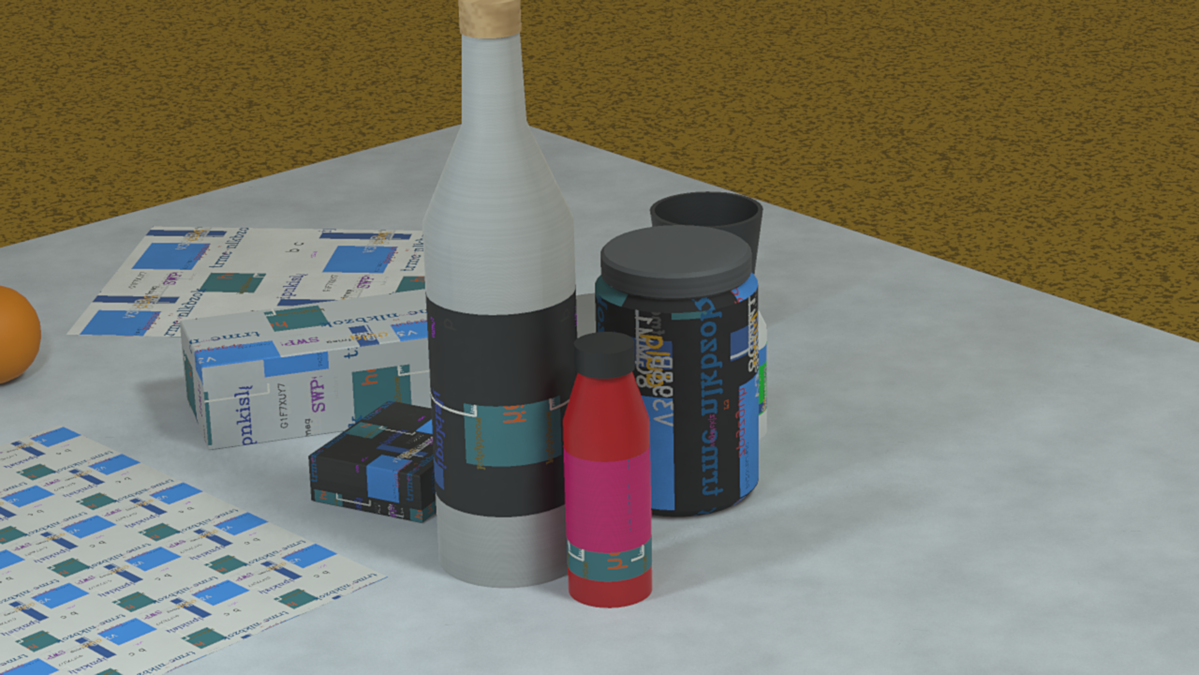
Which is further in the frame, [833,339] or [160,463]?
[833,339]

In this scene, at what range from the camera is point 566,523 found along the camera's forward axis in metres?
1.404

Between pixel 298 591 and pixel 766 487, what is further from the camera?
pixel 766 487

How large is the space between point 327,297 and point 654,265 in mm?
422

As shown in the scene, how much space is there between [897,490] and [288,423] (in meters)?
0.355

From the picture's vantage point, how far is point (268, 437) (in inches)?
63.14

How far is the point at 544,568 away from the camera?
1424 mm

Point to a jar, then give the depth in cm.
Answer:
(689, 358), 145.8 cm

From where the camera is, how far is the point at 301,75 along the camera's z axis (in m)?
5.562

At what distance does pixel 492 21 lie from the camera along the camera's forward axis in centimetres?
133.7

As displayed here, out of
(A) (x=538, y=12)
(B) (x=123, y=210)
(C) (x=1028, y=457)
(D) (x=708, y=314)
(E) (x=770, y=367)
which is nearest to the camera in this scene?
(D) (x=708, y=314)

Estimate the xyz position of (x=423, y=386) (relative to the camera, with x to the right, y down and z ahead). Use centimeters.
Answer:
(-10.3, 2.9, 162.2)

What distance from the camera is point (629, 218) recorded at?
1.959 meters

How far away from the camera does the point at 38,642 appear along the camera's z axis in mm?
1379

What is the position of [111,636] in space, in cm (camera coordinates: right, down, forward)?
(-24.4, 14.9, 138.3)

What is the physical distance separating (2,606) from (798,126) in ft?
12.606

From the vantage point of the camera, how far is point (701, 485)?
4.873 feet

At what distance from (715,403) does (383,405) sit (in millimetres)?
214
